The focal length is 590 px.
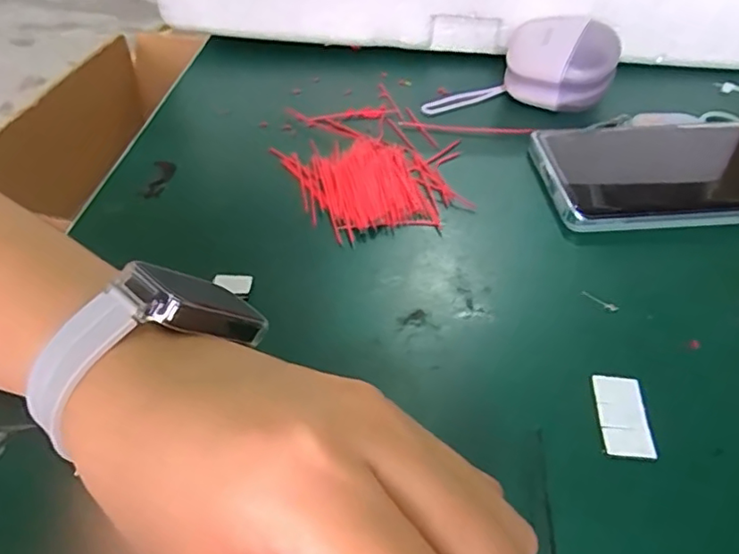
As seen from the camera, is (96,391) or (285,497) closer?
(285,497)

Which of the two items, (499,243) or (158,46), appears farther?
(158,46)

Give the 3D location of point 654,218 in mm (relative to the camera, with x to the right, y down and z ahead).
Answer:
(126, -26, 260)

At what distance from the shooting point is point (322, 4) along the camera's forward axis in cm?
36.3

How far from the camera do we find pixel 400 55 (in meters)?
0.376

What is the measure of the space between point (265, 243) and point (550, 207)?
0.430ft

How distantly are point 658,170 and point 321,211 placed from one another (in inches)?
8.01

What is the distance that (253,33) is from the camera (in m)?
0.374

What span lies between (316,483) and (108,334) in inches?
3.01

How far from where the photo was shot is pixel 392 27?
0.369 m

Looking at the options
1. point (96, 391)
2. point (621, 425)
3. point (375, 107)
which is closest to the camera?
point (96, 391)

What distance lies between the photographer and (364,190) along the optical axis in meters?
0.272

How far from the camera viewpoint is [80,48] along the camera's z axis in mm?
1894

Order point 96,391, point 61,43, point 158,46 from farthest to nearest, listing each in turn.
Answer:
point 61,43 > point 158,46 > point 96,391

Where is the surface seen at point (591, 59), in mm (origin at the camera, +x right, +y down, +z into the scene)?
(120, -118, 322)

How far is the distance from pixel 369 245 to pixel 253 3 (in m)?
0.201

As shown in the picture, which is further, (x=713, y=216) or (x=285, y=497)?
(x=713, y=216)

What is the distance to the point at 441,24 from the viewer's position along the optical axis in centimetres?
36.5

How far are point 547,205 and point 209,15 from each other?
240 mm

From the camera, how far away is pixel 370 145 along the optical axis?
295mm

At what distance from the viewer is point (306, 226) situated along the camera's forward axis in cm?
26.4

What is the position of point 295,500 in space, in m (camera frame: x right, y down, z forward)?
(-0.013, 0.039, 0.104)
